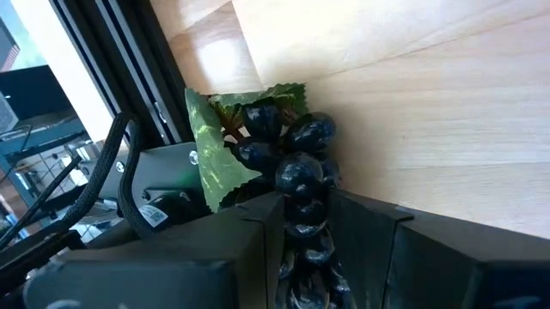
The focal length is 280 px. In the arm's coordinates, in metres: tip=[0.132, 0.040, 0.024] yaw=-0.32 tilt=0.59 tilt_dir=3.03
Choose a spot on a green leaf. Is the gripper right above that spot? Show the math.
Green leaf: pixel (224, 174)
Spot straight below the gripper: (303, 206)
Error right in the picture ≈ -0.029 m
Error up in the picture ≈ 0.011 m
Picture right, in the arm's axes = (cos(yaw), sin(yaw)) = (cos(-0.32), sin(-0.32)) = (0.949, -0.315)
Picture up, in the arm's axes = (-sin(yaw), cos(yaw)) = (0.315, 0.949)
Move = error right * picture right + error up * picture up = -0.029 * (0.949, -0.315) + 0.011 * (0.315, 0.949) = (-0.024, 0.020) m
New position = tip + move = (0.132, 0.040) + (-0.024, 0.020) = (0.108, 0.060) m
Distance to move = sqrt((-0.024)^2 + 0.020^2) = 0.031 m
Lined up (within 0.02 m)? 0.031 >= 0.02, so no
